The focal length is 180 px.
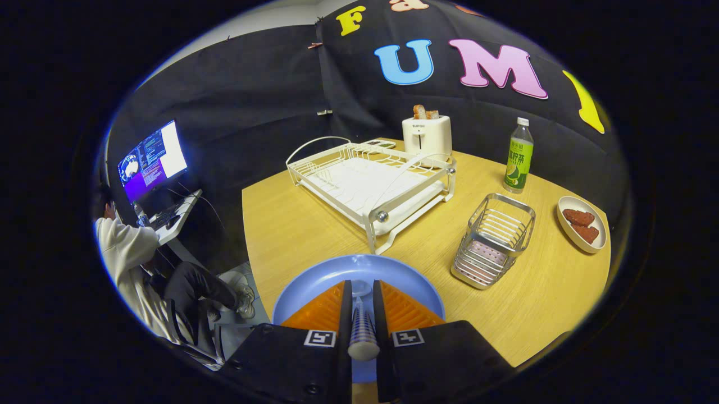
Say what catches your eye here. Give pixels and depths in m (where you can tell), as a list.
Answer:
- spoon (363, 330)
- blue plate (315, 287): 0.213 m
- white toaster (428, 137): 0.434 m
- wire basket (494, 241)
- monitor (152, 160)
- table (292, 224): 0.390 m

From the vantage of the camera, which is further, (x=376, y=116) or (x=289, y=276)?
(x=376, y=116)

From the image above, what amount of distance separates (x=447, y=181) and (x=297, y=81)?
3.710ft

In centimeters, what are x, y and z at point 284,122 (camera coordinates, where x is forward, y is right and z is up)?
(92.6, -48.2, 60.7)

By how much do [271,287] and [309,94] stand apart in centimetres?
121.8

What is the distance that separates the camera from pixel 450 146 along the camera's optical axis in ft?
1.57

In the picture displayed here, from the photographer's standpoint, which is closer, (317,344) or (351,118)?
(317,344)

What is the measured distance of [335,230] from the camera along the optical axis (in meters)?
0.34

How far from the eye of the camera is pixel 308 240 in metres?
0.33

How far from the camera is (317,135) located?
3.613 ft

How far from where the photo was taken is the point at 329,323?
0.08 meters

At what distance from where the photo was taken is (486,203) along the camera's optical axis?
0.21 m

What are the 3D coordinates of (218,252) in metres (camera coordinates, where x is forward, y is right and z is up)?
(0.943, -1.002, -0.342)

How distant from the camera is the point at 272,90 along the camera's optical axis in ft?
2.50

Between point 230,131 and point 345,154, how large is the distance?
74.9 cm

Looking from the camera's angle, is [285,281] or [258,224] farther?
[258,224]

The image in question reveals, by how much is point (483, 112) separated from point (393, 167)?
44.4 centimetres

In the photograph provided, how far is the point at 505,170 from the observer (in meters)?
0.45
